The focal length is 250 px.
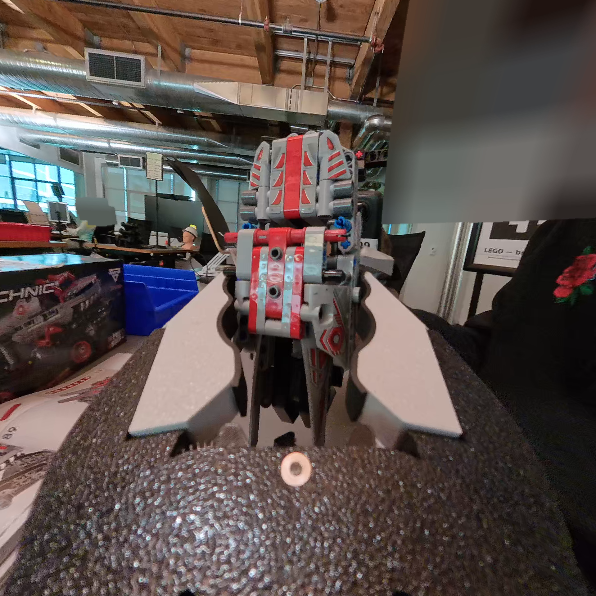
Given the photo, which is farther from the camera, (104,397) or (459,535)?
(104,397)

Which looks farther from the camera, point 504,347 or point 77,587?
point 504,347

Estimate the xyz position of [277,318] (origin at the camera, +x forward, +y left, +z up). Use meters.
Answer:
(0.110, 0.009, -0.009)

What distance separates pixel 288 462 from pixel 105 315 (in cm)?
42.8

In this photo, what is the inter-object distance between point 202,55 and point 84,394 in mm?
4836

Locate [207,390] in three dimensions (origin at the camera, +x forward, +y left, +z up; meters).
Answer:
(0.069, 0.025, -0.026)

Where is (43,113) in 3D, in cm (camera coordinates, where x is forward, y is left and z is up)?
(465.7, 474.4, 344.3)

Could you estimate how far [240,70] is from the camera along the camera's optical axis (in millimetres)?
3524

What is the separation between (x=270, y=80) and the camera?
3.350 m

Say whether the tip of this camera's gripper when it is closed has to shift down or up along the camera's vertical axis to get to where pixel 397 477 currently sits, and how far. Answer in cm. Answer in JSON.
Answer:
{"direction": "down", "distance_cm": 5.0}

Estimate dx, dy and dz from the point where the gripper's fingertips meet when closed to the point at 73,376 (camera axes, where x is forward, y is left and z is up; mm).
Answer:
(166, 287, -115)

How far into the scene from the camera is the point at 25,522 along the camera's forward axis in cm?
14.6

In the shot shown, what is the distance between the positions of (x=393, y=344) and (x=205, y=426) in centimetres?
6.2

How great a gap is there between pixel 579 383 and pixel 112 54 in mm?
4591

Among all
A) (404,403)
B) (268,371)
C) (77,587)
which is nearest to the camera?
(77,587)

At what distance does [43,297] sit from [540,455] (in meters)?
0.516

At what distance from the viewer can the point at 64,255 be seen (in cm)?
37.6

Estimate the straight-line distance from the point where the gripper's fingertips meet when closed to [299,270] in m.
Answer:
0.049

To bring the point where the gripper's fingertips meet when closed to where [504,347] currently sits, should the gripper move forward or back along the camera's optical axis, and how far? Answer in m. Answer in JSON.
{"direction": "forward", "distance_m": 0.155}

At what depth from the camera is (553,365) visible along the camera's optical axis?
0.850ft

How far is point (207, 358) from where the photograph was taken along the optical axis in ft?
0.260

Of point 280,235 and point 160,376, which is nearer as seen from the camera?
point 160,376

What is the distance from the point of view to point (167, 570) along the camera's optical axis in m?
0.038

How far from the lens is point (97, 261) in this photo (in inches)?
13.89

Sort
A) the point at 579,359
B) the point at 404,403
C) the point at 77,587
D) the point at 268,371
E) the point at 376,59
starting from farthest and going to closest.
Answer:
the point at 376,59 > the point at 579,359 > the point at 268,371 > the point at 404,403 > the point at 77,587

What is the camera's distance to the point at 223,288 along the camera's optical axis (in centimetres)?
11.4

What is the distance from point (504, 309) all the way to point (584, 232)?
0.372ft
